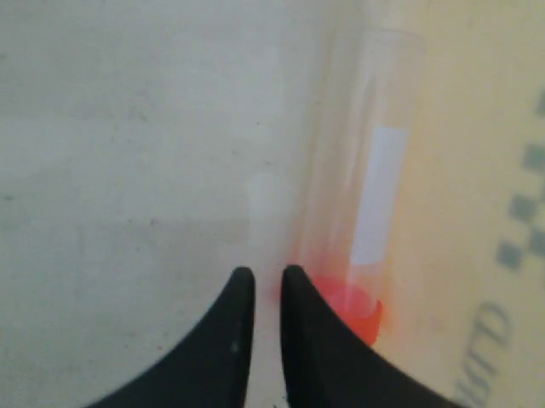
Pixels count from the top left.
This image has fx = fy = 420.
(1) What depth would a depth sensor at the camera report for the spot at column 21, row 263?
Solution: Somewhere near 12.5cm.
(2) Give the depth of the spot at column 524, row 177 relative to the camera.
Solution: Approximately 9.9cm.
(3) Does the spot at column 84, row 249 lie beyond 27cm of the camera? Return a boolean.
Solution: false
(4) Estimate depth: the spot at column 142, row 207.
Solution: Roughly 13.0cm.
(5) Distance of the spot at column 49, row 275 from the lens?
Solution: It's roughly 12.8cm from the lens.
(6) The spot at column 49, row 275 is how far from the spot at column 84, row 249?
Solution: 1.3cm or so.
